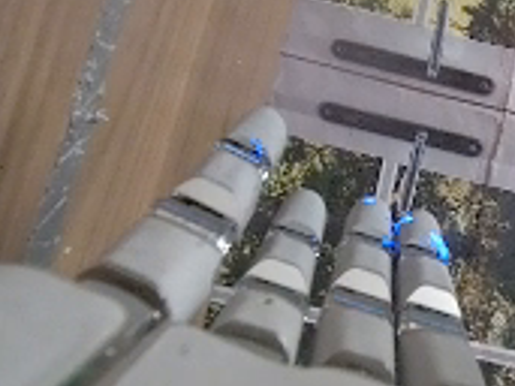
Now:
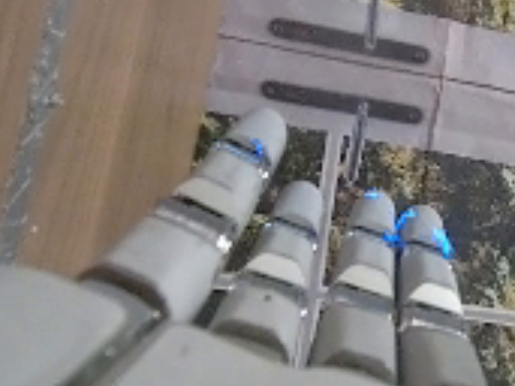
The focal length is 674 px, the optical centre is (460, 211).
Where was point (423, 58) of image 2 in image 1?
[487, 89]
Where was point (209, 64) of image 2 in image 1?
[268, 83]
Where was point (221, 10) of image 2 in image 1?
[285, 28]
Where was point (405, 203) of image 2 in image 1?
[457, 238]
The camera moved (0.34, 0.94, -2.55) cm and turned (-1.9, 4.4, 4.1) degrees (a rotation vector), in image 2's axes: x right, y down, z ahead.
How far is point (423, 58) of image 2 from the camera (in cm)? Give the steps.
In image 1: (487, 89)
Lens distortion: small, but non-square pixels can throw off triangulation
Estimated depth ≈ 53.8 cm
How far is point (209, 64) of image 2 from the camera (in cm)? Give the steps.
In image 1: (268, 83)
Lens distortion: small, but non-square pixels can throw off triangulation
Estimated depth ≈ 49.4 cm
